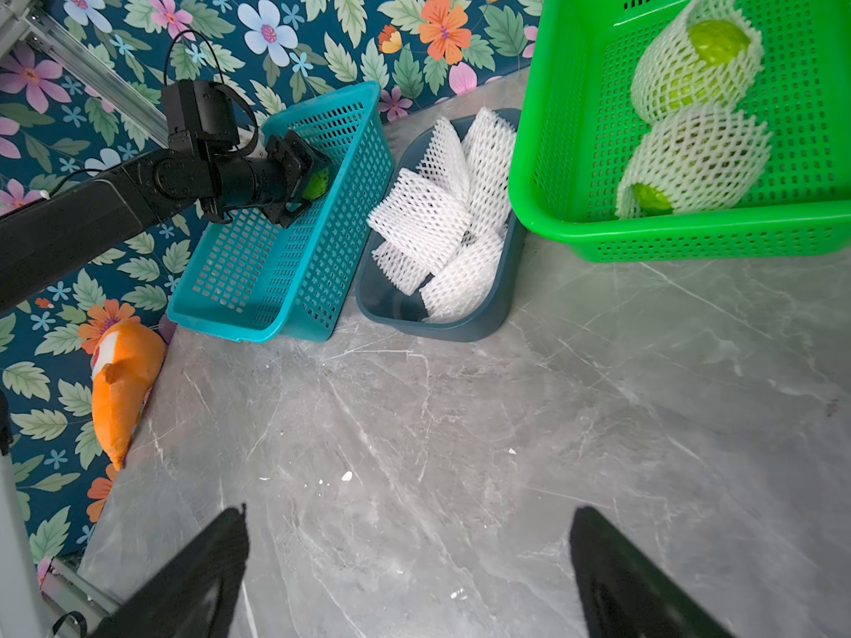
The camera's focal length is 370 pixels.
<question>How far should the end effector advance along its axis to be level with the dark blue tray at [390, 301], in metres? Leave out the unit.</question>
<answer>0.340</answer>
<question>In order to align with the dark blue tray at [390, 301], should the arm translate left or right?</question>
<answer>left</answer>
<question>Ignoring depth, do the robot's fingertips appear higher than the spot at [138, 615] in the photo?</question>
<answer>yes</answer>
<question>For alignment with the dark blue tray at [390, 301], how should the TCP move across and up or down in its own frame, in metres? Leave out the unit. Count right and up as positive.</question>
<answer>(-0.013, -0.093)</answer>
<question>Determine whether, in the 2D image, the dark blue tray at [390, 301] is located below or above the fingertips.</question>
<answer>above</answer>
